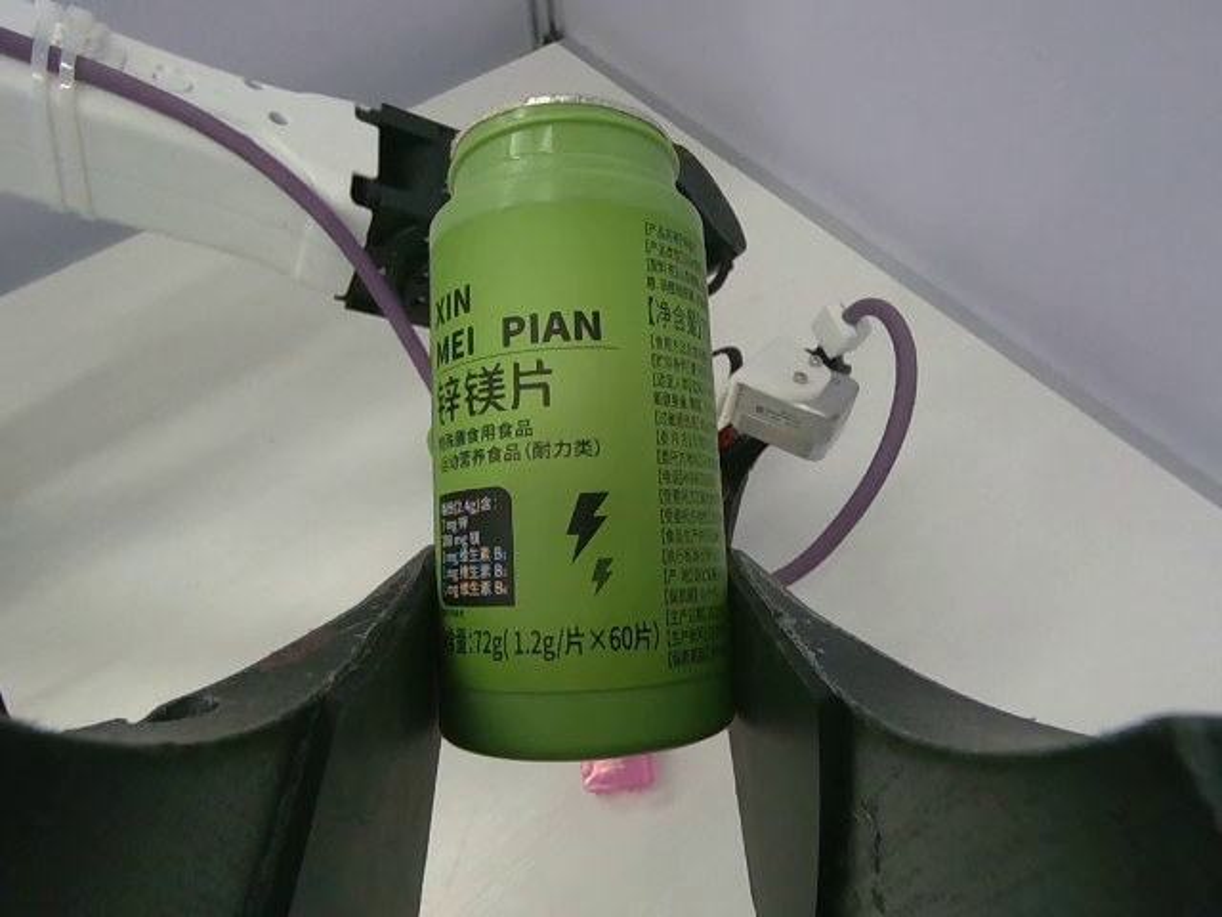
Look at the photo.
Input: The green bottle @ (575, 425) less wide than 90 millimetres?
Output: Yes.
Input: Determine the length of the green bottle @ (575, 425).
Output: 100 millimetres.
